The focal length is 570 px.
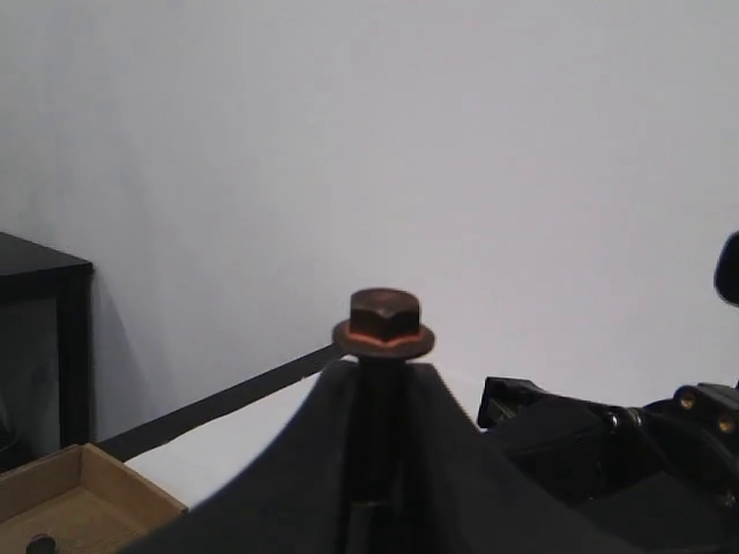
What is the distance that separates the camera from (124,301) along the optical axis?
1.29m

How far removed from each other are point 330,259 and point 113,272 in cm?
62.3

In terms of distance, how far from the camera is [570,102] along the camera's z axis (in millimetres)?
677

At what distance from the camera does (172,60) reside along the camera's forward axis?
1059 millimetres

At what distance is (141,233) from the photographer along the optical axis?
1215 millimetres

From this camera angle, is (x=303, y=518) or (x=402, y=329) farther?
(x=402, y=329)

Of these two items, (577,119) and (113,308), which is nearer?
(577,119)

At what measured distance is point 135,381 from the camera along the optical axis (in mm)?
1314

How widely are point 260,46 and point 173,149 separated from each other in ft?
0.99

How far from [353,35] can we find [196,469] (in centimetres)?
60.5

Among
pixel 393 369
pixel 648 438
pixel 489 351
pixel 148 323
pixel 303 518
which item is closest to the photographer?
pixel 303 518

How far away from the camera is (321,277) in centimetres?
96.3

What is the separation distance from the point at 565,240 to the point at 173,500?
20.67 inches

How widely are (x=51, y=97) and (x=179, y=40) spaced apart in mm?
471

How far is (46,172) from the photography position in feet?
4.52

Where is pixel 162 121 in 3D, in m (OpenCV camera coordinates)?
(-0.404, -0.254, 1.112)

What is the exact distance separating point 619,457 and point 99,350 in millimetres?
1417

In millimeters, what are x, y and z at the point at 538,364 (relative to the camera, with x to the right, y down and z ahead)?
(229, 152, 778)

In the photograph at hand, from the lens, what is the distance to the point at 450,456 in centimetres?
8.1

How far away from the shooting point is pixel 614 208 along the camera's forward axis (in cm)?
67.9

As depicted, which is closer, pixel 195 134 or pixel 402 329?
pixel 402 329

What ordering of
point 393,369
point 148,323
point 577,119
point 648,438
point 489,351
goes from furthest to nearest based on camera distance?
point 148,323 > point 489,351 > point 577,119 > point 648,438 > point 393,369

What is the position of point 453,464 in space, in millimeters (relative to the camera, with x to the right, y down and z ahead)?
(11, 29, 79)
